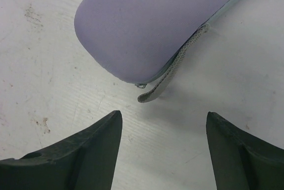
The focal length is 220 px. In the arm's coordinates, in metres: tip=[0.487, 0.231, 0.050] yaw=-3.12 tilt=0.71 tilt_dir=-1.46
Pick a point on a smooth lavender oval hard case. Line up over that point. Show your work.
Smooth lavender oval hard case: pixel (157, 20)
Going straight down, the gripper lands at: (167, 103)
Error right in the image ≈ -0.002 m
Error up in the image ≈ 0.061 m
Image right, in the arm's axes = (cos(yaw), sin(yaw)) = (cos(-3.12), sin(-3.12)) = (-1.000, -0.022)
Image up, in the arm's axes = (-sin(yaw), cos(yaw)) = (0.022, -1.000)
Move = error right · image right + error up · image up = -0.002 · (-1.000, -0.022) + 0.061 · (0.022, -1.000) = (0.003, -0.061) m
Goal = tip + move = (0.487, 0.231) + (0.003, -0.061) = (0.490, 0.170) m
Distance to move = √(0.003² + (-0.061)²) = 0.061 m
Already lined up (within 0.02 m)? 0.061 ≥ 0.02, so no
